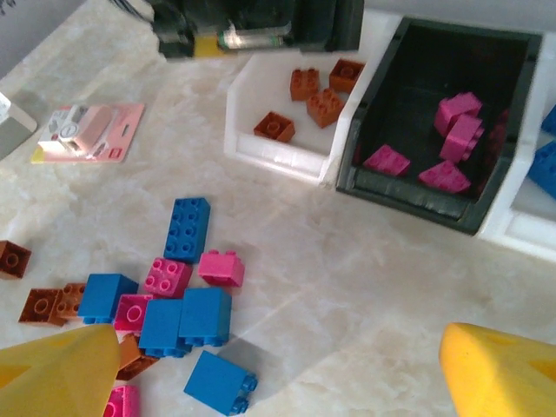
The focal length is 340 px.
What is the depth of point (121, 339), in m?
0.30
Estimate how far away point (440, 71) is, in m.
0.35
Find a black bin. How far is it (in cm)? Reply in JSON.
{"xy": [408, 191], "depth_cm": 28.3}
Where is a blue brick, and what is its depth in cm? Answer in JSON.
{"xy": [219, 382], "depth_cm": 24.6}
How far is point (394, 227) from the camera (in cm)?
31.3
